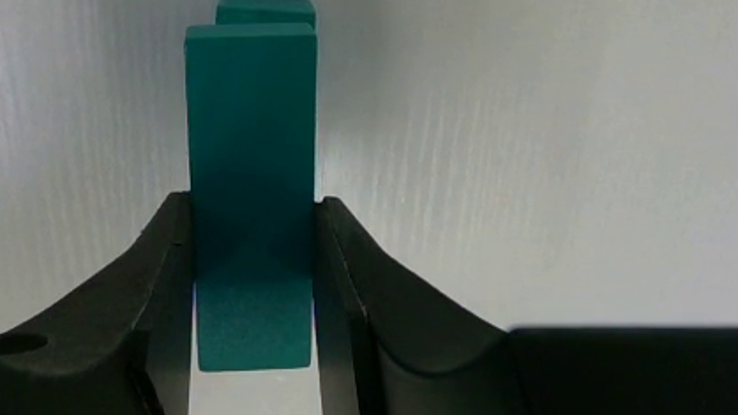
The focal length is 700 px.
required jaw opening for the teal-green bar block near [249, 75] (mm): 25
